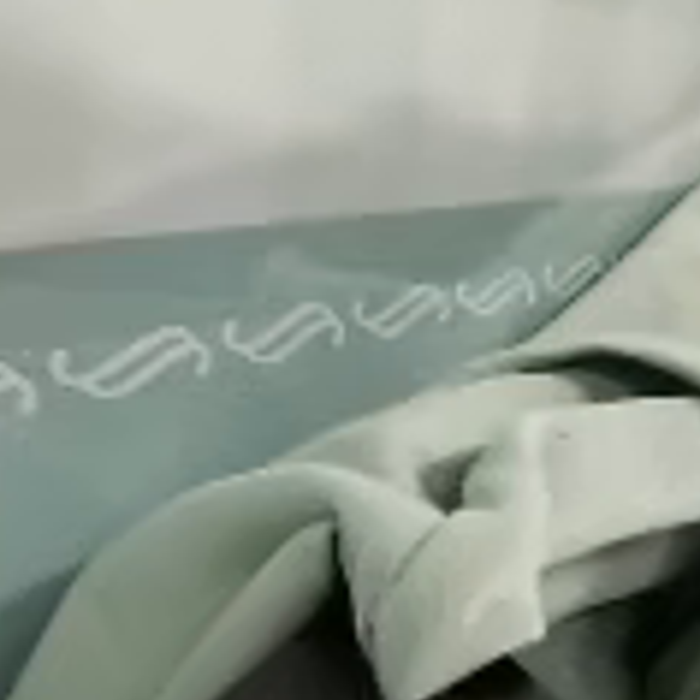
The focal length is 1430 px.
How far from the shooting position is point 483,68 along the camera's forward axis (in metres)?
0.275

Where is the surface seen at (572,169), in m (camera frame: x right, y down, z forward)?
(0.049, -0.040, 0.314)

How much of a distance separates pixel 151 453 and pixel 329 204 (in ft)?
0.179

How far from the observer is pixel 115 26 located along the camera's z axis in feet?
0.642

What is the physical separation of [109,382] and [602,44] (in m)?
0.156

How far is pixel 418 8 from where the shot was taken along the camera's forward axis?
0.830ft

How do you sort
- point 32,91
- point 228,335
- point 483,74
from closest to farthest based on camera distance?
point 32,91 → point 228,335 → point 483,74

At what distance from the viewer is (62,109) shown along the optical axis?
0.191 meters

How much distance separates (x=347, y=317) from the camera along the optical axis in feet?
0.835

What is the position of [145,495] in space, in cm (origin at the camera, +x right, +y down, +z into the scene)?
(-3.1, 2.2, 22.0)

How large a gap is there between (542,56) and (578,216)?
4.3 centimetres

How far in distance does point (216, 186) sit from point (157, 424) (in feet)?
0.122

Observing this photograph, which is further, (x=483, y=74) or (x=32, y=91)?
(x=483, y=74)

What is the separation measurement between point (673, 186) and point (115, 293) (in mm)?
198

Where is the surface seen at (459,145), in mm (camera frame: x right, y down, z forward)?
(21, -39, 274)

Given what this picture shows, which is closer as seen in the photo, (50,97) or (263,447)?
(50,97)

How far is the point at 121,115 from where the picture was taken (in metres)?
0.200

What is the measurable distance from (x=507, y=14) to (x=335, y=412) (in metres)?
0.086

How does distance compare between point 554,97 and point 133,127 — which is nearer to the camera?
point 133,127

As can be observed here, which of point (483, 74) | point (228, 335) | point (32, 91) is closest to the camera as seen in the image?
point (32, 91)

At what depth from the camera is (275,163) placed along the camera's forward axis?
9.04 inches

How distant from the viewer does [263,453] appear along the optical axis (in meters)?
0.243

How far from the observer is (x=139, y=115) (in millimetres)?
203
